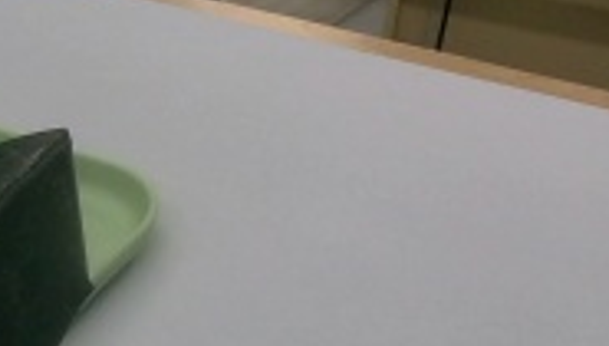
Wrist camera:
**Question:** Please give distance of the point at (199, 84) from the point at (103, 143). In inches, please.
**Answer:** Approximately 3.3 in.

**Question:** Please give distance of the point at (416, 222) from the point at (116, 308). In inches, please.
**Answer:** Approximately 4.7 in.

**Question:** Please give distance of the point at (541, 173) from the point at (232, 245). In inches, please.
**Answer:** Approximately 6.2 in.

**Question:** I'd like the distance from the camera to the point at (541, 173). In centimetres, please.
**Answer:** Approximately 33.1 cm.

